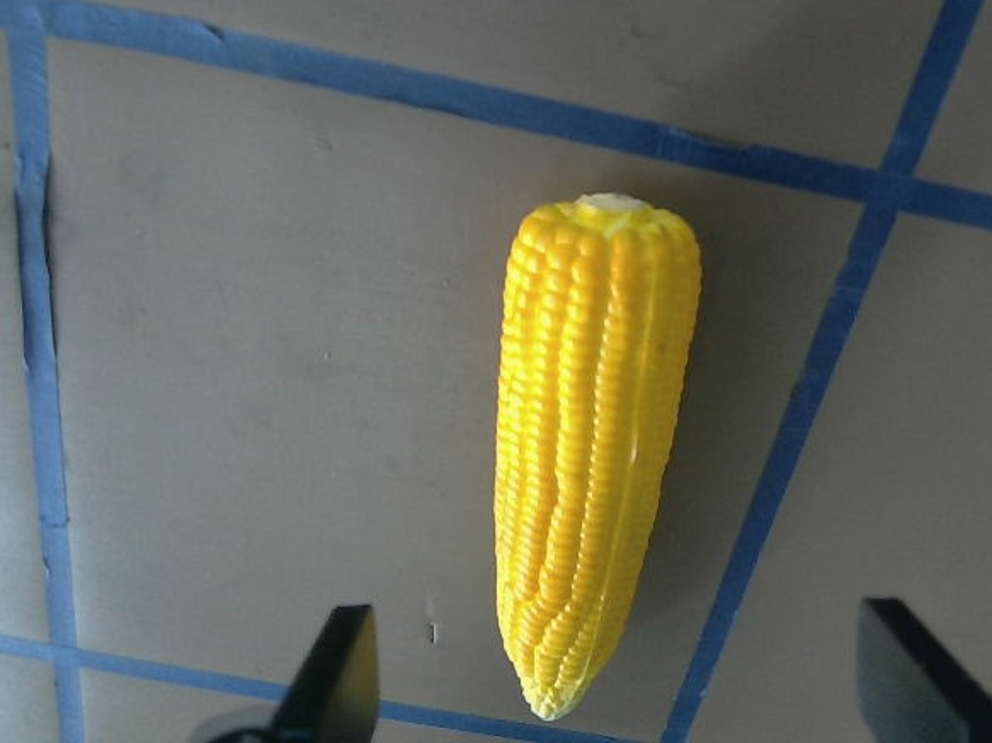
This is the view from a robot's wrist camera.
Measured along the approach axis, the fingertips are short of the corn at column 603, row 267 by 3.5 cm.
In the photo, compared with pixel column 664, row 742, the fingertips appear higher.
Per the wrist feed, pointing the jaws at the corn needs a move up.
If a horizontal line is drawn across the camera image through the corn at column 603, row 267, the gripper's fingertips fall below it.
